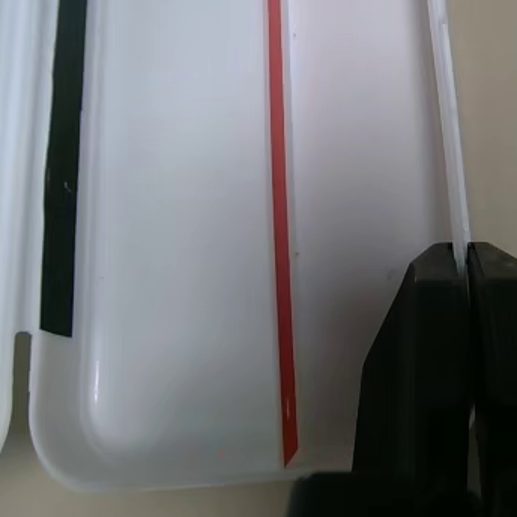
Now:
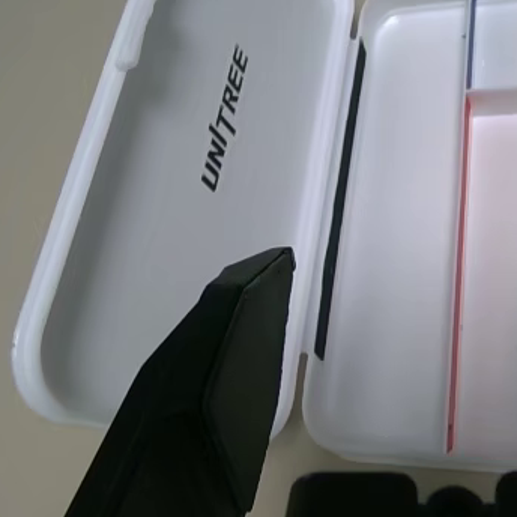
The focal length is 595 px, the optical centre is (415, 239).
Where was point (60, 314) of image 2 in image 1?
out of view
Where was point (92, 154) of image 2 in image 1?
out of view
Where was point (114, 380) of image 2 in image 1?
out of view
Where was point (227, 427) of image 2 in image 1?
on the gripper
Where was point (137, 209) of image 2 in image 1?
out of view
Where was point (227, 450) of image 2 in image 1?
on the gripper
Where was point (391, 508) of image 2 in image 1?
on the gripper
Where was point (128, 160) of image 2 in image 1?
out of view
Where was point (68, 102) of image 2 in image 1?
out of view
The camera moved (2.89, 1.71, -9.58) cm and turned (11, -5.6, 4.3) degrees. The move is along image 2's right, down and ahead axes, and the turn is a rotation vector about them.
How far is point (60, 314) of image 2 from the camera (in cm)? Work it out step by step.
Match in image 1: out of view, so can't triangulate
Depth: about 13.3 cm
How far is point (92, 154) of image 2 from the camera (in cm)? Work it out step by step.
Match in image 1: out of view, so can't triangulate
Depth: about 14.2 cm
